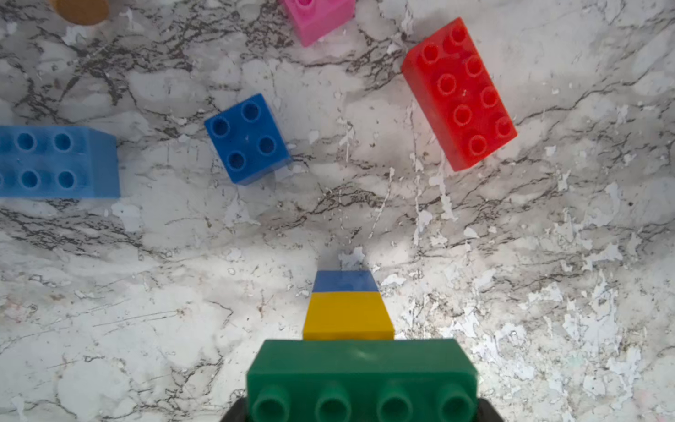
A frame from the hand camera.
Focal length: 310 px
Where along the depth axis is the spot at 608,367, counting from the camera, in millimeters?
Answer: The spot at 608,367 appears at a camera distance of 185 millimetres.
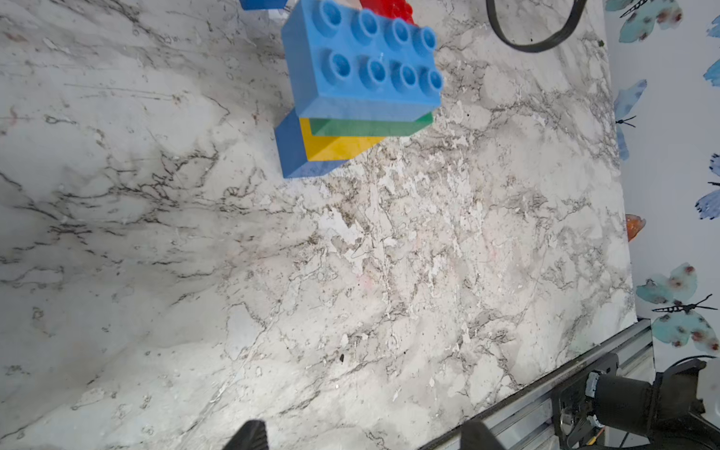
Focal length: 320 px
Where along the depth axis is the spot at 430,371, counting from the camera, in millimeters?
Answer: The spot at 430,371 appears at a camera distance of 277 millimetres.
